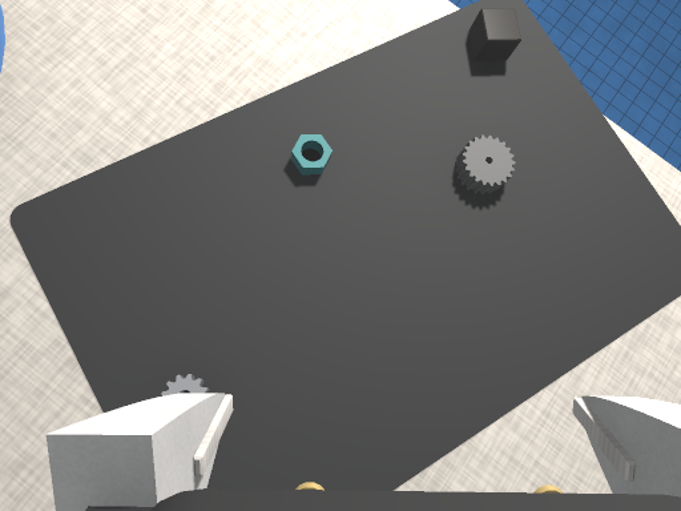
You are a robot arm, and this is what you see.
**Question:** From where the camera stands, is the surface at 609,57 or the surface at 432,67 closer? Reply in plain English.
**Answer:** Looking at the surface at 609,57 and the surface at 432,67, what sits nearer the lens is the surface at 432,67.

**Question:** Please identify which of the surface at 625,61 and the surface at 543,445 is nearest the camera. Reply in plain English.
**Answer:** Weighing the surface at 625,61 against the surface at 543,445 for camera distance, the nearer is the surface at 543,445.

**Question:** What's the depth of the nut @ 311,144 in this frame? Reply in plain English.
**Answer:** From where the picture was taken, the nut @ 311,144 is about 414 millimeters away.

**Question:** What is the depth value of the gear @ 484,164? Reply in plain English.
**Answer:** The camera is separated from the gear @ 484,164 by 418 millimeters.

**Question:** Check which of the surface at 371,387 and the surface at 565,194 is farther from the camera. Reply in plain English.
**Answer:** Depth comparison of the surface at 371,387 and the surface at 565,194: the farther is the surface at 565,194.

**Question:** How far into the scene is the surface at 395,117, counting from the camera? Reply in plain English.
**Answer:** The depth of the surface at 395,117 is 438 millimeters.

**Question:** Can you estimate how far the gear @ 484,164 is from the nut @ 311,144? Reply in plain English.
**Answer:** From the nut @ 311,144 to the gear @ 484,164 it is 129 millimeters.

